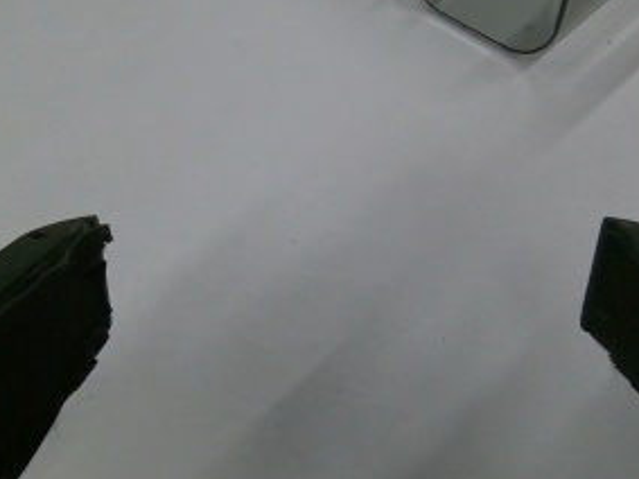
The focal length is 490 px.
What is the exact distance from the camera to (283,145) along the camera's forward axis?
169mm

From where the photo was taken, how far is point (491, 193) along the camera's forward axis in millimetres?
148

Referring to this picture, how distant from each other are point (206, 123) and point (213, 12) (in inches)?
2.43

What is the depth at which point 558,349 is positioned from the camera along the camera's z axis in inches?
4.93

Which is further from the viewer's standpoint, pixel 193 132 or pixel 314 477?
pixel 193 132

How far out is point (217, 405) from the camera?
133 millimetres

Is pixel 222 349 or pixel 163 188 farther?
pixel 163 188

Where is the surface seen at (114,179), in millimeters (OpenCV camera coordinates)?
(-75, -22, 176)

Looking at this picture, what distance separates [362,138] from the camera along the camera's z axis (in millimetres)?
165

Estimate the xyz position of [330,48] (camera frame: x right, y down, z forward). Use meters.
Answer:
(0.004, -0.073, 0.186)

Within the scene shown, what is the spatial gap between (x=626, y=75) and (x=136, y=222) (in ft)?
0.551

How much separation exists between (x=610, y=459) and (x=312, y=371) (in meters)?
0.072

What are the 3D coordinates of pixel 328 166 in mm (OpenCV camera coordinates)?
(3, -24, 162)

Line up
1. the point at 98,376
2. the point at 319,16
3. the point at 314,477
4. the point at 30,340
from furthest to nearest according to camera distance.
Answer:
the point at 319,16 → the point at 98,376 → the point at 314,477 → the point at 30,340

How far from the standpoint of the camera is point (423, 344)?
0.431ft

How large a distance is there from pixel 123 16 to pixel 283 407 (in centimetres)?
18.8

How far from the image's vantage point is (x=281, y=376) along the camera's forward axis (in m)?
0.134

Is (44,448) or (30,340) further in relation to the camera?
(44,448)

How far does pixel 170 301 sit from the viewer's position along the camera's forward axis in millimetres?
150

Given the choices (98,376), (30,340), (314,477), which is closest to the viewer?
(30,340)

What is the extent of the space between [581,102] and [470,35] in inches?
1.83

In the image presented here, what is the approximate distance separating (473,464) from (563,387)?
0.095 ft

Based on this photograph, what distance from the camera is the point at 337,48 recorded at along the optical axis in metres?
0.185
